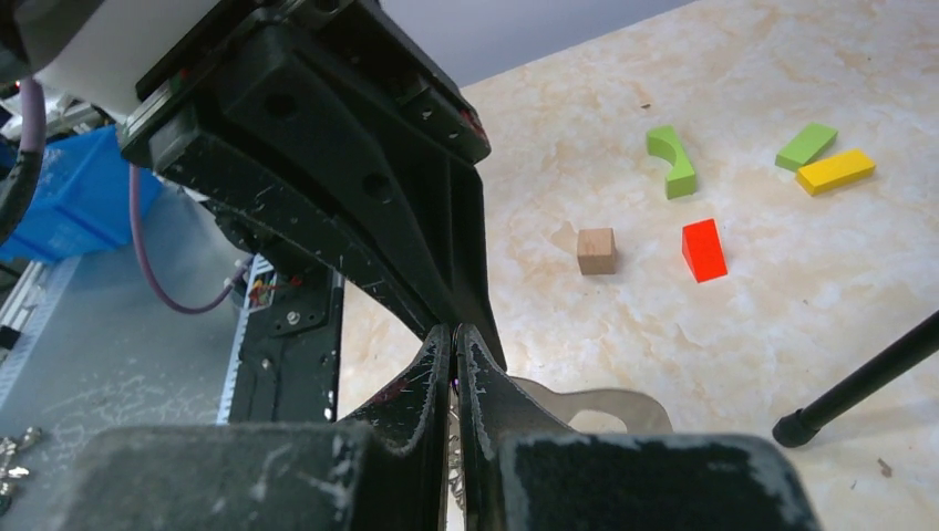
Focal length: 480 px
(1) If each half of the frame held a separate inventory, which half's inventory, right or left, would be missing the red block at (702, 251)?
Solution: left
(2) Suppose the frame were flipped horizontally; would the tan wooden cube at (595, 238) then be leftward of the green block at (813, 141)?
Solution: no
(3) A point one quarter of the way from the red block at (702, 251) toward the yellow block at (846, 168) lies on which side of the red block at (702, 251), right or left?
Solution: right
